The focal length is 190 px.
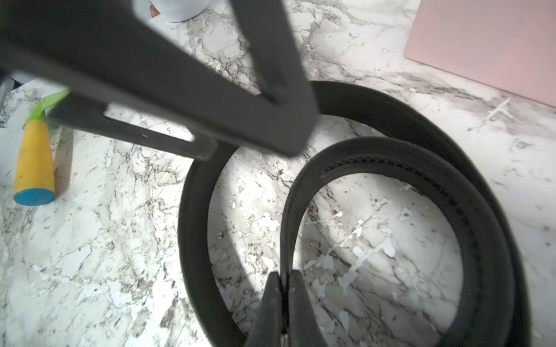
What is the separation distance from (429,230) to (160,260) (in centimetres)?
19.0

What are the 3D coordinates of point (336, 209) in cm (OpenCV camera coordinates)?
(4.2, 2.5, 14.2)

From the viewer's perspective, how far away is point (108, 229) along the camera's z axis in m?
0.17

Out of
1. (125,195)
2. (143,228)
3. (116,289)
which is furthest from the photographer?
(125,195)

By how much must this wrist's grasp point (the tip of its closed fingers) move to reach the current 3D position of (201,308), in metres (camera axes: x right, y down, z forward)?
(-0.046, 0.024, 0.019)

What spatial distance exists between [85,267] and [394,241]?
0.24 metres

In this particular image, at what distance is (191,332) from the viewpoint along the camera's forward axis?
0.12 m

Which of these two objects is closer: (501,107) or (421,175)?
(421,175)

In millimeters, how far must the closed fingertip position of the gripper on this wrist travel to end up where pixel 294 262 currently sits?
37

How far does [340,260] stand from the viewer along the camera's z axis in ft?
0.41

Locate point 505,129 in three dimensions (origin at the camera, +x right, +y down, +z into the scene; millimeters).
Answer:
(171, -30, 147)

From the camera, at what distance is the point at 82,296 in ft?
0.48

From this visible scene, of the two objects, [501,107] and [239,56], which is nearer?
[501,107]

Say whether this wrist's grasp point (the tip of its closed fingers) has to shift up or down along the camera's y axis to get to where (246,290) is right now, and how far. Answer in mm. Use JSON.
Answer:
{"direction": "down", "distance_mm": 22}

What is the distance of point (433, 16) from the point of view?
16.2 centimetres

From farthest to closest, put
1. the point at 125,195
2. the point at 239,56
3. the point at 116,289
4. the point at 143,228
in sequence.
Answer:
the point at 239,56
the point at 125,195
the point at 143,228
the point at 116,289

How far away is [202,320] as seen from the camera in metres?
0.11

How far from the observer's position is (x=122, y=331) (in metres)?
0.13

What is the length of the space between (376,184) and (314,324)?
0.11 metres

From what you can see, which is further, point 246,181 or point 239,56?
point 239,56

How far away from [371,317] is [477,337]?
0.149ft

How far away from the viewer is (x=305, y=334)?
61 millimetres

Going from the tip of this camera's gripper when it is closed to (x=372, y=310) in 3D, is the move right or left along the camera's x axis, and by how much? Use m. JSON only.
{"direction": "right", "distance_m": 0.052}

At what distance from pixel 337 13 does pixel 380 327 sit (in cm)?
32.7

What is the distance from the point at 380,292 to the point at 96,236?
226 millimetres

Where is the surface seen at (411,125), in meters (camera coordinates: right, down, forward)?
(0.096, -0.032, 0.141)

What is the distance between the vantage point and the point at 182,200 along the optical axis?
0.15 metres
